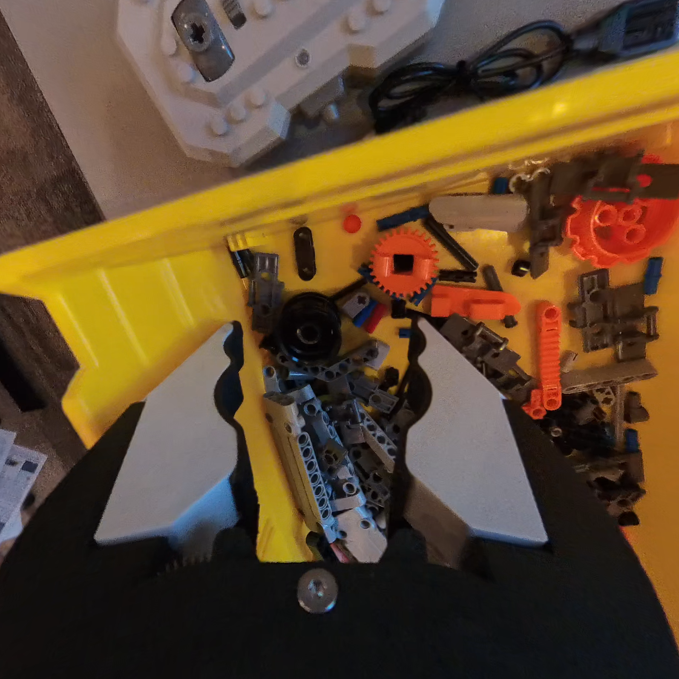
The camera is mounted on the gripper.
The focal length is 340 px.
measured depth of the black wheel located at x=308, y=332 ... 6.1 inches.
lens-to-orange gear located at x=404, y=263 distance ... 5.9 inches.
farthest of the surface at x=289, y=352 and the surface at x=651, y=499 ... The surface at x=651, y=499.
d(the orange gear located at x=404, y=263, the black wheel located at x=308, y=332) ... 2.0 inches.
